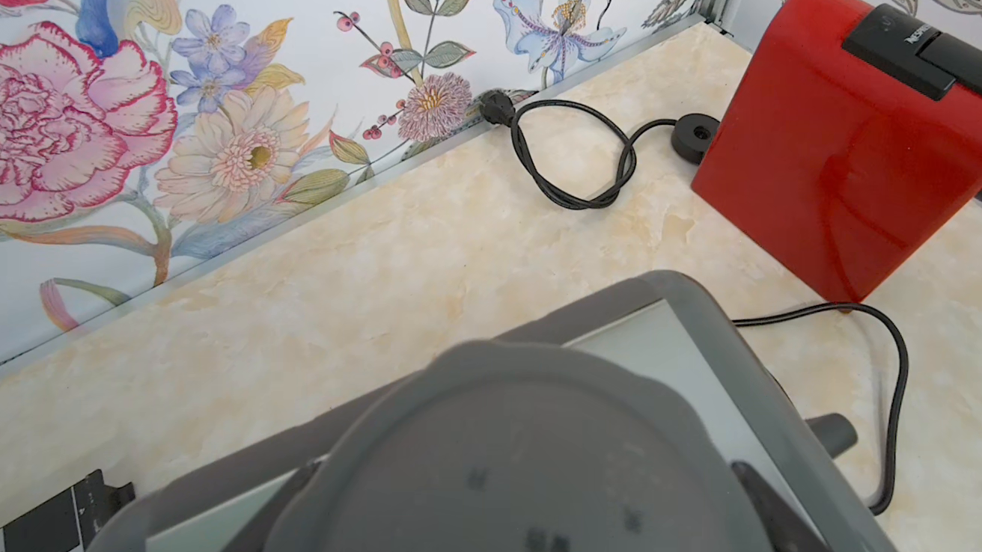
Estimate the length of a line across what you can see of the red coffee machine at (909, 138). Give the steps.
Physical span ≈ 21.6 cm
Opposite edges: (829, 299), (958, 40)
Span in pixels = sqrt((958 - 829)^2 + (299 - 40)^2) = 289 px
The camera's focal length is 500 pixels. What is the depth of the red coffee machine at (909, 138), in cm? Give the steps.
Depth = focal length * physical span / span in pixels = 500 * 21.6 / 289 = 37.4 cm
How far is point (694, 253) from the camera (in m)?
0.483
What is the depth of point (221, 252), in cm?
48.3
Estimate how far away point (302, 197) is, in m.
0.503
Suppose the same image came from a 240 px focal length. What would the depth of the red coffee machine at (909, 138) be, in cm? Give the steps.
Depth = focal length * physical span / span in pixels = 240 * 21.6 / 289 = 17.9 cm
